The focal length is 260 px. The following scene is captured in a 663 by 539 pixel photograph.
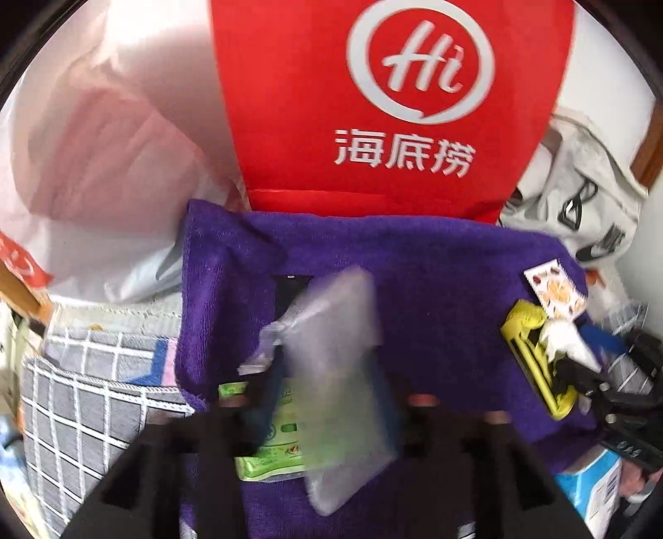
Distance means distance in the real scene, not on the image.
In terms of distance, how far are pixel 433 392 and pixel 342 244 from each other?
0.125 metres

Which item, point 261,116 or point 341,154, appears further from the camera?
point 341,154

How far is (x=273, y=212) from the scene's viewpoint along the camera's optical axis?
189 millimetres

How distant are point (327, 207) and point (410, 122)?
8.8 centimetres

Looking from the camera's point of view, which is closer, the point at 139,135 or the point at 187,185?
the point at 139,135

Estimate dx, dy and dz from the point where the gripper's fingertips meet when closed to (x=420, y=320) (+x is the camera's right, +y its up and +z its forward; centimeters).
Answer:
(6.8, 1.1, 4.6)

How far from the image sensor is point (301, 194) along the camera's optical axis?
176 millimetres

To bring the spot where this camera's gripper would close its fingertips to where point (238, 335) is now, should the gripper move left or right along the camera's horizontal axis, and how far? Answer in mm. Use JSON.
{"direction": "left", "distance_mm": 54}

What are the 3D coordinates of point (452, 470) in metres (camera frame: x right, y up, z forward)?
(0.033, -0.048, 0.048)

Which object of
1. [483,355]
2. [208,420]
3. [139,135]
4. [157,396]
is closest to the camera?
[208,420]

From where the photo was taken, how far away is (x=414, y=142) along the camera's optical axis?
13.5 cm

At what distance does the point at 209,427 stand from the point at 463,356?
16.8cm

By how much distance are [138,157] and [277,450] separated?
175 millimetres

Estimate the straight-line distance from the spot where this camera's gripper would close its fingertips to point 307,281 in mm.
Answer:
72

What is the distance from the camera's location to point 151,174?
0.114m

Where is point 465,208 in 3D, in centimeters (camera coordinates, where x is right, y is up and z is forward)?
(11.3, 6.6, 18.0)

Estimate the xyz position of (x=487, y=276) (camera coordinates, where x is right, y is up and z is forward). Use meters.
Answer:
(0.144, 0.010, 0.196)

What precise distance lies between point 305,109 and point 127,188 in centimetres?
11.0

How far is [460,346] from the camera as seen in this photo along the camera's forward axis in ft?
0.547

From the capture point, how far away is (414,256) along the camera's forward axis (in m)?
0.199

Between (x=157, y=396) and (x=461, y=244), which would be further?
(x=461, y=244)

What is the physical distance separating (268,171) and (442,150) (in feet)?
0.386

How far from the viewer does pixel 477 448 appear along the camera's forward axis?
61 mm

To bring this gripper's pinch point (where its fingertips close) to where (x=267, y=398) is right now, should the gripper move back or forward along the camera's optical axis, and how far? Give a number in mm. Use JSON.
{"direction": "back", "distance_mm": 47}

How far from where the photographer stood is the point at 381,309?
0.589ft

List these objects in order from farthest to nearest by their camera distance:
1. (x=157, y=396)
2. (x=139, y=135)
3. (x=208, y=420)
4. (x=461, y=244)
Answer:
1. (x=461, y=244)
2. (x=157, y=396)
3. (x=139, y=135)
4. (x=208, y=420)

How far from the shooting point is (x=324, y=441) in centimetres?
10.7
